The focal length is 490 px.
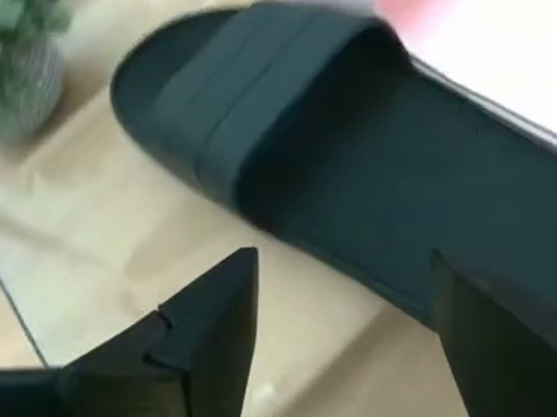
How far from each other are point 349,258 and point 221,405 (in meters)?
0.098

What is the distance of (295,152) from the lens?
0.596ft

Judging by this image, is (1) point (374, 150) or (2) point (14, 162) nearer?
(1) point (374, 150)

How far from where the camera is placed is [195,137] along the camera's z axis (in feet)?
0.565

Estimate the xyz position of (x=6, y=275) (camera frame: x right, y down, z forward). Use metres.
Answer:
(-0.166, 0.041, 0.306)

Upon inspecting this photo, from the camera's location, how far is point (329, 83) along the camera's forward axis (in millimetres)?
172

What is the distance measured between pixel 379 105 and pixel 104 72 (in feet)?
0.771

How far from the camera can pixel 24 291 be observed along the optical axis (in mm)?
295

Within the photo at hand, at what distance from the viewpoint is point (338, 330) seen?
0.200 metres

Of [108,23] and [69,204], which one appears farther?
[108,23]

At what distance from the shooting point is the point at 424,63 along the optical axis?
7.06 inches

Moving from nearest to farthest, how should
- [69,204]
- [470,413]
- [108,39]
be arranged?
1. [470,413]
2. [69,204]
3. [108,39]

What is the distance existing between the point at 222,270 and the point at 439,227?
96 mm

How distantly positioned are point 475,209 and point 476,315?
0.289 feet

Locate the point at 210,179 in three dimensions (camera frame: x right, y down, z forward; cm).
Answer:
(-2.3, -1.0, 16.6)

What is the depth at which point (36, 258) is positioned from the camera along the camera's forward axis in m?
0.301

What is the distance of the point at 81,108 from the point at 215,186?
21.2cm

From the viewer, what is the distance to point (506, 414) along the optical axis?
7.4cm

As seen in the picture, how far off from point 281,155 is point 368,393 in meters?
0.119

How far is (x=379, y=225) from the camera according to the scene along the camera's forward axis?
0.556ft

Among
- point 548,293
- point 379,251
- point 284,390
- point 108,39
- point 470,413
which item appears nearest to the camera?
point 470,413

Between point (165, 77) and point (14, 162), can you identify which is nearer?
point (165, 77)

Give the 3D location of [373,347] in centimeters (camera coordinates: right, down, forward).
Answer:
(4.5, 6.5, 22.9)
